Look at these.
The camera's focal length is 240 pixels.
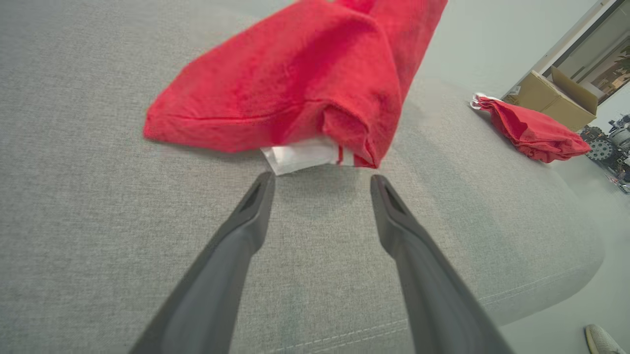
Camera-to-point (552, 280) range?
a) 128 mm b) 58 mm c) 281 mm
c) 281 mm
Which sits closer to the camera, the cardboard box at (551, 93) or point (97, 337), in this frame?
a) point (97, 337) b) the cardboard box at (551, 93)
a) point (97, 337)
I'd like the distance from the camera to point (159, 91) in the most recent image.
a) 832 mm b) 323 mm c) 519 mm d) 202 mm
d) 202 mm
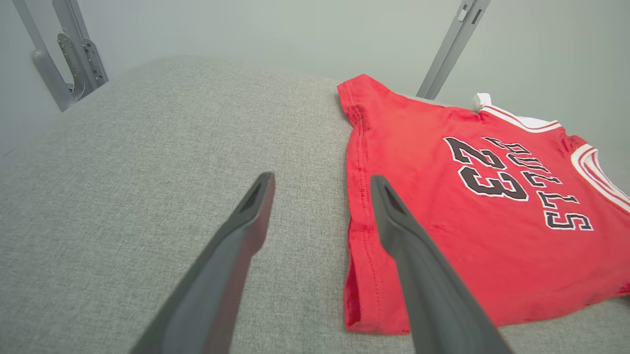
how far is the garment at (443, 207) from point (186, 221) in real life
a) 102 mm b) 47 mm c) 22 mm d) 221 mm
d) 221 mm
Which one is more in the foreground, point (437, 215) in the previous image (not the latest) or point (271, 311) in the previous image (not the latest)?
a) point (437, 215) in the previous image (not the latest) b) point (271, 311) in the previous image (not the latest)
b) point (271, 311) in the previous image (not the latest)
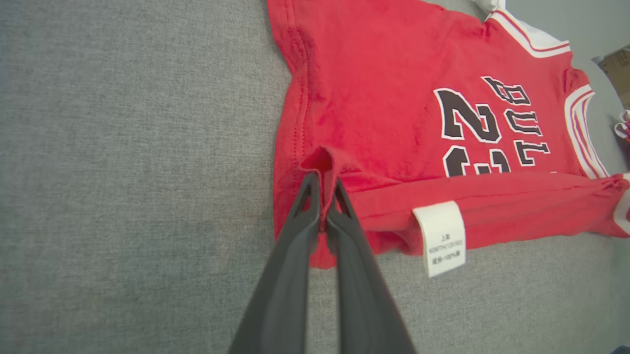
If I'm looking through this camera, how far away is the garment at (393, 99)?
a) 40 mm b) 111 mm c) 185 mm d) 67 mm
c) 185 mm
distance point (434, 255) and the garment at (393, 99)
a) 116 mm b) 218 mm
a) 116 mm
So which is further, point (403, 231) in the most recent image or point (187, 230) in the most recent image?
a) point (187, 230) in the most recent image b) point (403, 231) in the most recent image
b) point (403, 231) in the most recent image
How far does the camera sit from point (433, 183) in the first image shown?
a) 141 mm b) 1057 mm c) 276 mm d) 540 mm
c) 276 mm
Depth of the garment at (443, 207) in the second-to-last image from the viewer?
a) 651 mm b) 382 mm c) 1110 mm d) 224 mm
d) 224 mm
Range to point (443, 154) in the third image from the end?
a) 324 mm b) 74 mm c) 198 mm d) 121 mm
a) 324 mm
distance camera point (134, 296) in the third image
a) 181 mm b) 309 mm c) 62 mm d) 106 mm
d) 106 mm
